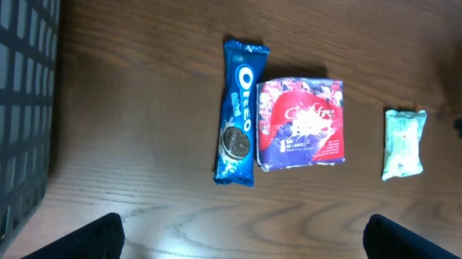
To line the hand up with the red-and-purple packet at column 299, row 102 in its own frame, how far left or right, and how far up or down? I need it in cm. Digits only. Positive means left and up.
-7.7, -3.2
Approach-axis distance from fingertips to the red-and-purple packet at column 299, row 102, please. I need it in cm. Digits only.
25.4
